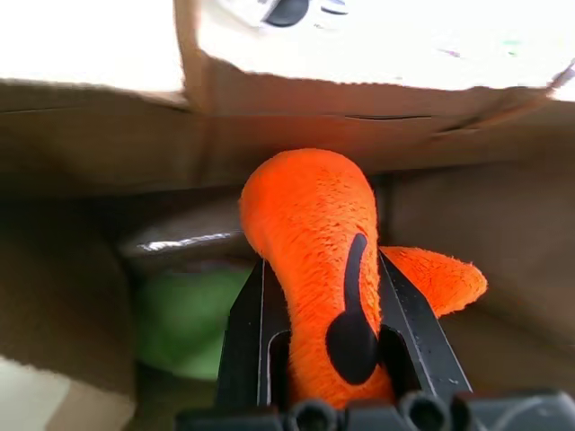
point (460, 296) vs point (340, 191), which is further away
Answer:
Point (460, 296)
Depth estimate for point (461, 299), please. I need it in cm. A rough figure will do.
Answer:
~11 cm
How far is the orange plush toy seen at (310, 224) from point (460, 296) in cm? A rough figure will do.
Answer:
~7 cm
